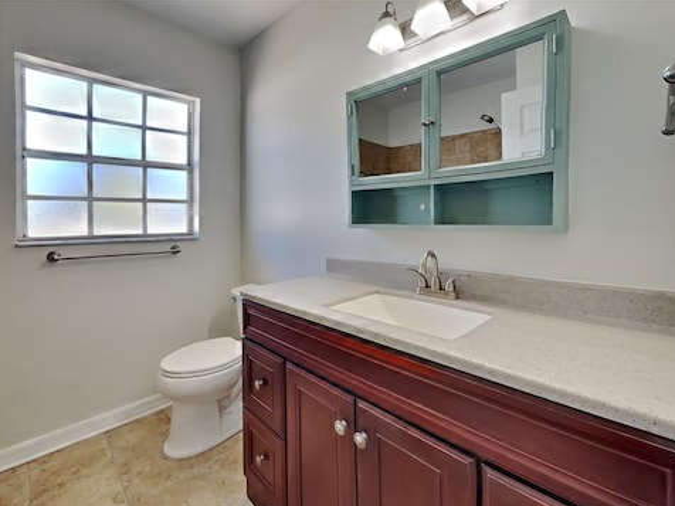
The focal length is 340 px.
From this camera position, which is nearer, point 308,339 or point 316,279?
point 308,339

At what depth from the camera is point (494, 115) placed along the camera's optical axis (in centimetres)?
124

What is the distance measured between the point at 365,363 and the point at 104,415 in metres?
1.83

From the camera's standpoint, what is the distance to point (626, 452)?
578 mm

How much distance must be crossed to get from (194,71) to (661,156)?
7.78ft

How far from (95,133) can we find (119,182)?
0.29 m

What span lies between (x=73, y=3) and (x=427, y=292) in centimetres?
232

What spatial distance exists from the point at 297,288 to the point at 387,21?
3.79 ft

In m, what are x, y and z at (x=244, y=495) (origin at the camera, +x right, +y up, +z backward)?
(-0.41, -1.06, -1.46)

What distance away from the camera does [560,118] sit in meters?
1.09

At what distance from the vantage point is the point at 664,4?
984 mm

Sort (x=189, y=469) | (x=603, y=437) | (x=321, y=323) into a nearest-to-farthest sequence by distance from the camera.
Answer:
(x=603, y=437) < (x=321, y=323) < (x=189, y=469)

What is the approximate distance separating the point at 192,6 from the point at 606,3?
198 centimetres

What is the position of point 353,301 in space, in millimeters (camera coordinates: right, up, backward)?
(52, -185, -1319)

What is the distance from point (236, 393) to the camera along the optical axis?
6.66 feet

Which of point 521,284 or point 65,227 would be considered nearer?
point 521,284

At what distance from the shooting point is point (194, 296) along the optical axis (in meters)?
2.26

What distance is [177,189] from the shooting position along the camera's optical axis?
2219 mm

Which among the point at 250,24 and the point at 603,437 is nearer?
the point at 603,437

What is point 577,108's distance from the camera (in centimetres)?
110

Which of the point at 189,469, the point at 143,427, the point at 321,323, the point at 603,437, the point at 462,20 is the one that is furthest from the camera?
the point at 143,427

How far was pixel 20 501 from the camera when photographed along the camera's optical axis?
1343 millimetres

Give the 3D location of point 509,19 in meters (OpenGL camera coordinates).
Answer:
(0.58, 0.80, -1.23)
